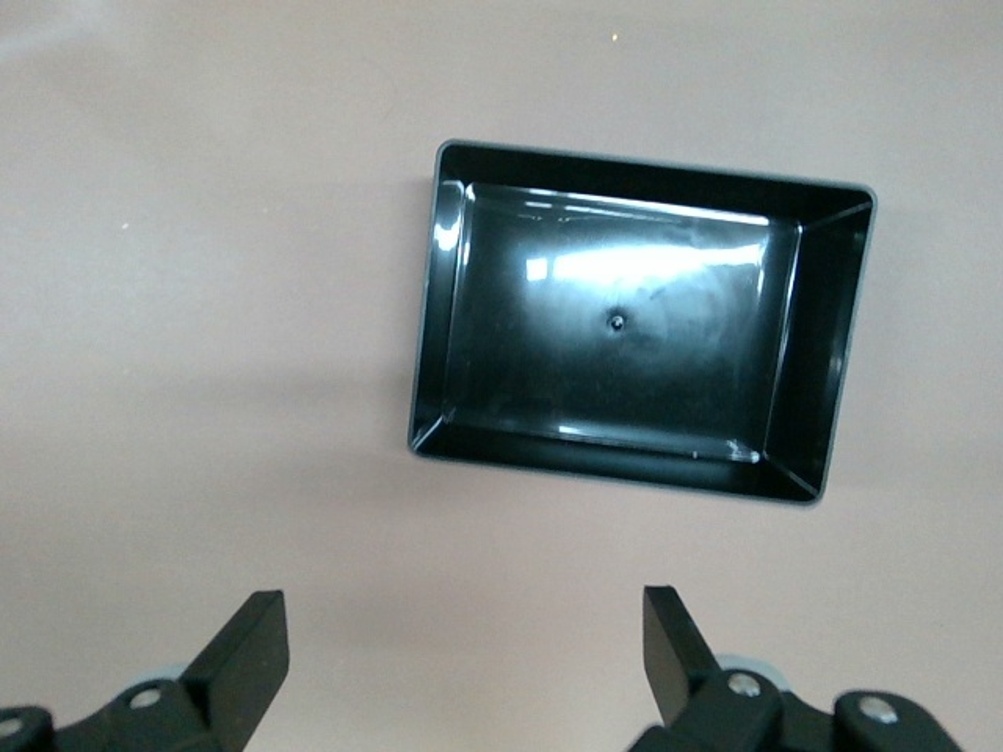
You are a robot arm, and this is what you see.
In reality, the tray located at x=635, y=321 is 34 cm wide.
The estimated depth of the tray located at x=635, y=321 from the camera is 54 cm.
